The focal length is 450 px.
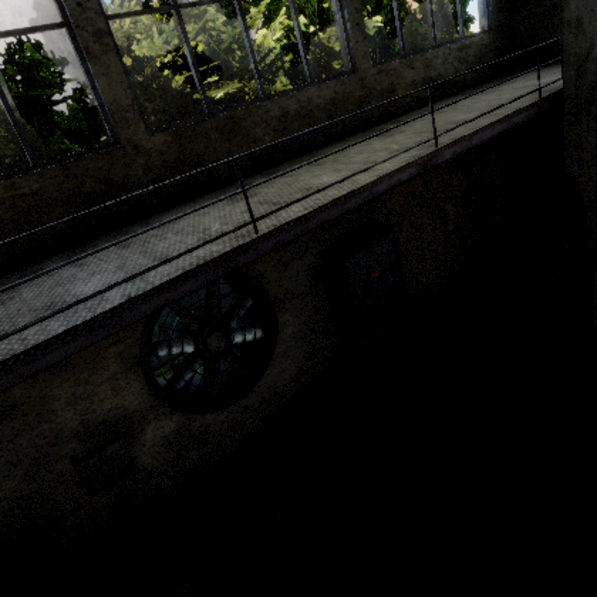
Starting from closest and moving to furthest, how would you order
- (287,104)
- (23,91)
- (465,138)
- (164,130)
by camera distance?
(465,138)
(164,130)
(287,104)
(23,91)

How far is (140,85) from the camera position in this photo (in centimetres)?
1176

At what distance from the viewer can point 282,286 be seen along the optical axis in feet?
23.8

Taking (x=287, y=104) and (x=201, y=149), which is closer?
(x=201, y=149)

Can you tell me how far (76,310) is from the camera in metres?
3.36

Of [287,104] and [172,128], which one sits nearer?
[172,128]

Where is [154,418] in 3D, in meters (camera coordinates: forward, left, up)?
(6.37, 2.00, -1.66)

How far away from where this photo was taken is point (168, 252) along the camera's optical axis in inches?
162

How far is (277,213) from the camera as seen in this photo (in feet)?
14.2

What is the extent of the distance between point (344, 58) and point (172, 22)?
236 inches

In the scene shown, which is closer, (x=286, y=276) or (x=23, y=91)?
(x=286, y=276)

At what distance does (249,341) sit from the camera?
25.3ft

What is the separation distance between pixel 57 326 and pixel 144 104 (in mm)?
12153

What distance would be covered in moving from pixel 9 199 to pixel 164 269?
2.41m

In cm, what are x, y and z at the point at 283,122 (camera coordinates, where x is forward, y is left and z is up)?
(666, 22, 260)

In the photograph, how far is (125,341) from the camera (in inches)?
232

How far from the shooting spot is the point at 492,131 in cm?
584

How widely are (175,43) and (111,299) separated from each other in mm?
10231

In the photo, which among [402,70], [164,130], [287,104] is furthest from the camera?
[402,70]

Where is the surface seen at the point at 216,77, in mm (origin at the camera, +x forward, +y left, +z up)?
(11431, 2074, 5639)

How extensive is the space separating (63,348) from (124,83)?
3545mm

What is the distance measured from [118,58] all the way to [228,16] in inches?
308

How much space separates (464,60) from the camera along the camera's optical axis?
890cm
